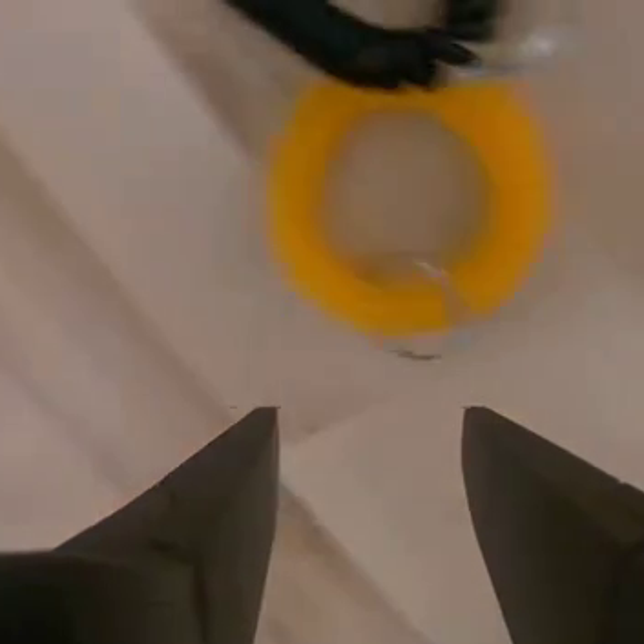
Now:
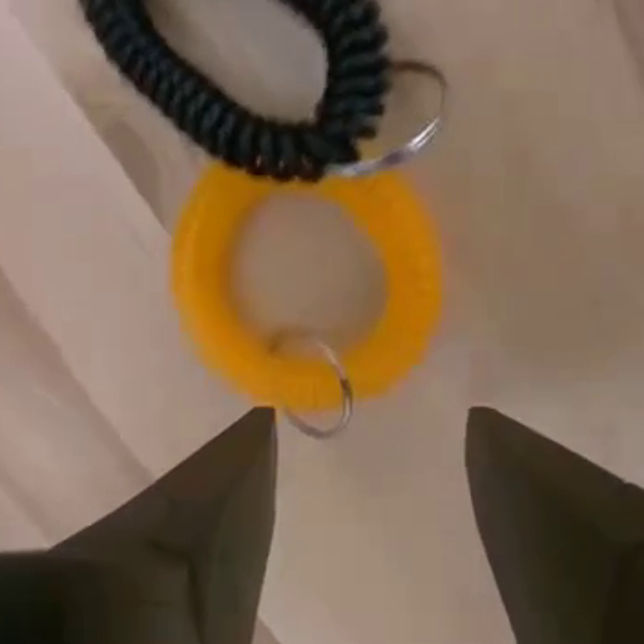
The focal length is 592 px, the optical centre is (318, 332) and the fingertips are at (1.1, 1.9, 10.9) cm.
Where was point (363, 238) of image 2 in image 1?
[468, 151]
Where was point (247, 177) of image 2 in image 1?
[354, 90]
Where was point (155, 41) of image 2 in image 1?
out of view
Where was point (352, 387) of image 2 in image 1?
[459, 302]
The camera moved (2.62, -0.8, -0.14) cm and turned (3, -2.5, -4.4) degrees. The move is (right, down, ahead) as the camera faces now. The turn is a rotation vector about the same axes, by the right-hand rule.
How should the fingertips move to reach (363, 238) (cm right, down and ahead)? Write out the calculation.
Match in image 1: (468, 151)
Lens distortion: small
With the camera's turn undone = (468, 151) rotated by (-3, 2.5, 4.4) degrees = (506, 195)
Shift in x = 506 - 363 = 143 px
Pixels from centre = 506 - 318 = 188 px
Depth = (focal length * move right - pixels from centre * move ahead) / shift = (592 * 2.62 - 188 * (-0.14)) / 143 = (1551.04 - (-26.32)) / 143 = 1577.36 / 143 = 11.0 cm
Right of the camera = (x - centre x) * depth / focal length = (363 - 318) * 11.0 / 592 = 0.8 cm
Down from the camera = (y - centre y) * depth / focal length = (238 - 332) * 11.0 / 592 = -1.7 cm
From the fingertips = (right, down, depth) - fingertips = (0.8, -1.7, 11.0) - (1.1, 1.9, 10.9) = (-0.3, -3.6, 0.1) cm
Between the fingers? no
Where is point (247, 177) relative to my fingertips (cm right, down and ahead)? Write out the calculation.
Match in image 1: (354, 90)
Lens distortion: small
With the camera's turn undone = (354, 90) rotated by (-3, 2.5, 4.4) degrees = (396, 129)
Shift in x = 396 - 247 = 149 px
Pixels from centre = 396 - 318 = 78 px
Depth = (focal length * move right - pixels from centre * move ahead) / shift = (592 * 2.62 - 78 * (-0.14)) / 149 = (1551.04 - (-10.92)) / 149 = 1561.96 / 149 = 10.5 cm
Right of the camera = (x - centre x) * depth / focal length = (247 - 318) * 10.5 / 592 = -1.3 cm
Down from the camera = (y - centre y) * depth / focal length = (177 - 332) * 10.5 / 592 = -2.7 cm
From the fingertips = (right, down, depth) - fingertips = (-1.3, -2.7, 10.5) - (1.1, 1.9, 10.9) = (-2.4, -4.6, -0.4) cm
Between the fingers? no
